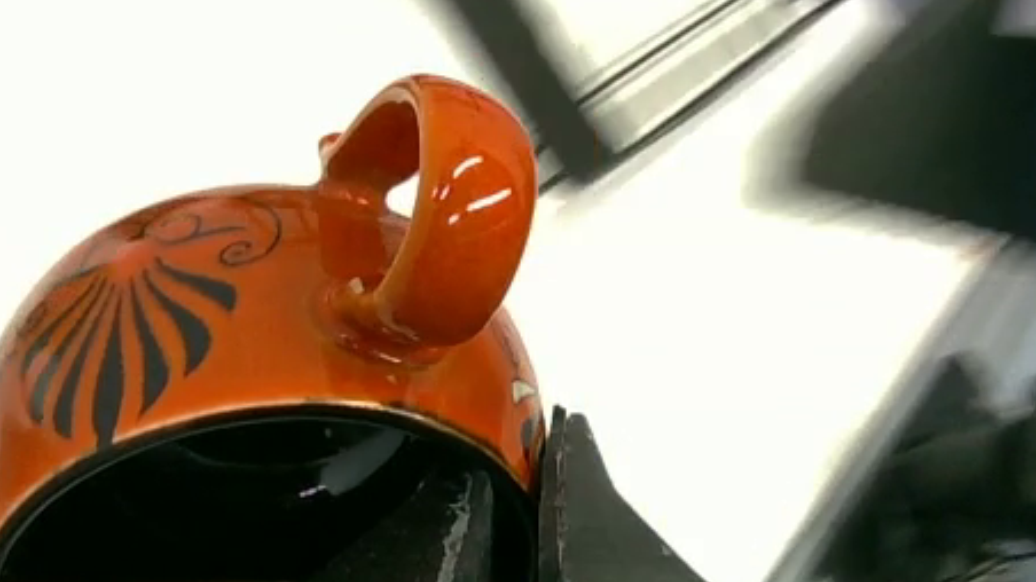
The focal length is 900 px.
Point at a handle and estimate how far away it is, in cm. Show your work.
Position in the image: (436, 129)
Edges: (427, 76), (427, 347)
Size in the image = 347 − 76 = 271 px
Real size ≈ 3.0 cm
Depth = focal length × real size / size in the image = 900 × 3.0 / 271 = 10.0 cm
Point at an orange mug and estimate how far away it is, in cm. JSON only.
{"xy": [248, 363], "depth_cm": 10.0}
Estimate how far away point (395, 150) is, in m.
0.119
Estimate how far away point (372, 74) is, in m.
0.379
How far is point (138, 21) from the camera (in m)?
0.329
